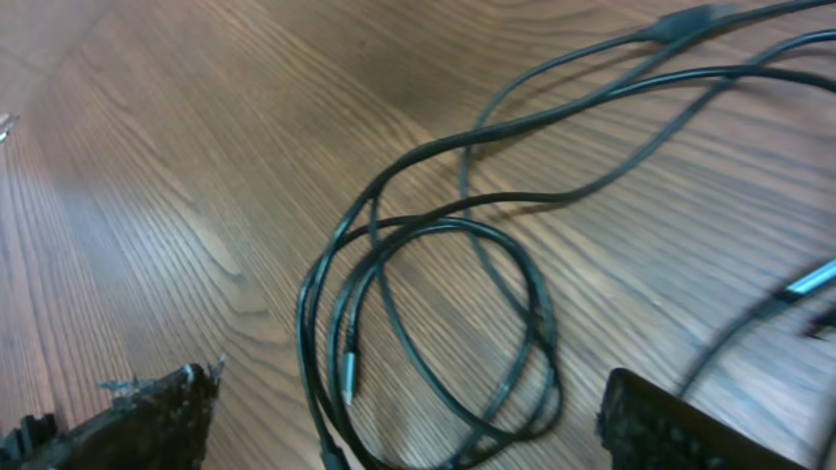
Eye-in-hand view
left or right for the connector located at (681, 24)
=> right
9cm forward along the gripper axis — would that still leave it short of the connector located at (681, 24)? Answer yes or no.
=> yes
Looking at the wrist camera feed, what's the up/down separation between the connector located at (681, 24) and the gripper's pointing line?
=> 7.9cm up
